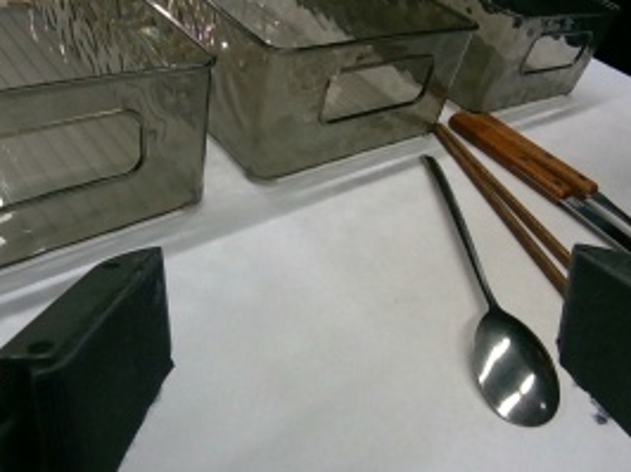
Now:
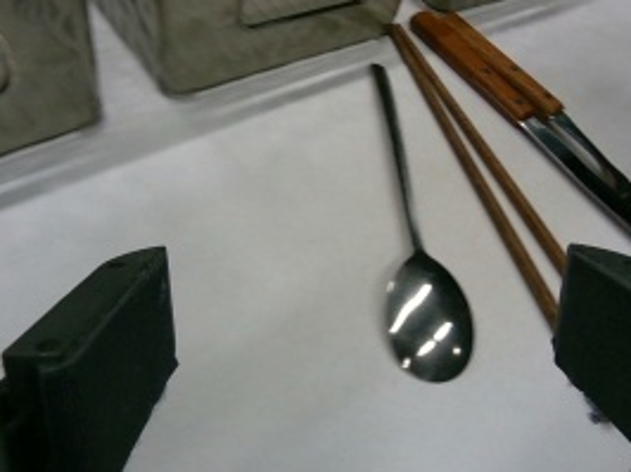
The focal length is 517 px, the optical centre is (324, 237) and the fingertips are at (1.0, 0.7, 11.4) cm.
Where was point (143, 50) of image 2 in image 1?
[233, 144]
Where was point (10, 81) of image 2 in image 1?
[143, 162]
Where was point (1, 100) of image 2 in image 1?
[132, 178]
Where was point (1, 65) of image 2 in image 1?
[139, 147]
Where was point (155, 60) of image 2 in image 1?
[247, 151]
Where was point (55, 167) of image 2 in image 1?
[165, 238]
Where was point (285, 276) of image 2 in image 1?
[376, 330]
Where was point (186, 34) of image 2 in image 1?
[276, 128]
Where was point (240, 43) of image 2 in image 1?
[317, 137]
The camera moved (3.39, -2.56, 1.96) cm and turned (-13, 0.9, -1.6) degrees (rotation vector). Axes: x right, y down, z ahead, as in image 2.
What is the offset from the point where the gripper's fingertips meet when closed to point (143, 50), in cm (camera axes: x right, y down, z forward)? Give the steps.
Match in image 1: (233, 144)
Lens distortion: small
Corrected for the turn = (233, 144) rotated by (13, -0.9, 1.6) degrees = (222, 12)
Disparity in x = 222 − 143 = 79 px
Pixels from centre = 222 − 324 = -102 px
Depth = (focal length × move right − pixels from centre × move ahead) ÷ disparity = (517 × 3.39 − (-102) × 1.96) ÷ 79 = (1752.63 − (-199.92)) ÷ 79 = 1952.55 ÷ 79 = 24.7 cm
Right of the camera = (x − centre x) × depth ÷ focal length = (143 − 324) × 24.7 ÷ 517 = -8.6 cm
Down from the camera = (y − centre y) × depth ÷ focal length = (50 − 237) × 24.7 ÷ 517 = -8.9 cm
Offset = (right, down, depth) − fingertips = (-8.6, -8.9, 24.7) − (1.0, 0.7, 11.4) = (-9.6, -9.6, 13.3) cm
Is that point where the fingertips would close? no
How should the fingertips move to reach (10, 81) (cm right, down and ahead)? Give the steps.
Match in image 1: (143, 162)
Lens distortion: small
Corrected for the turn = (143, 162) rotated by (13, -0.9, 1.6) degrees = (126, 29)
Disparity in x = 126 − 10 = 116 px
Pixels from centre = 126 − 324 = -198 px
Depth = (focal length × move right − pixels from centre × move ahead) ÷ disparity = (517 × 3.39 − (-198) × 1.96) ÷ 116 = (1752.63 − (-388.08)) ÷ 116 = 2140.71 ÷ 116 = 18.5 cm
Right of the camera = (x − centre x) × depth ÷ focal length = (10 − 324) × 18.5 ÷ 517 = -11.2 cm
Down from the camera = (y − centre y) × depth ÷ focal length = (81 − 237) × 18.5 ÷ 517 = -5.6 cm
Offset = (right, down, depth) − fingertips = (-11.2, -5.6, 18.5) − (1.0, 0.7, 11.4) = (-12.2, -6.3, 7.1) cm
Is that point where the fingertips would close? no
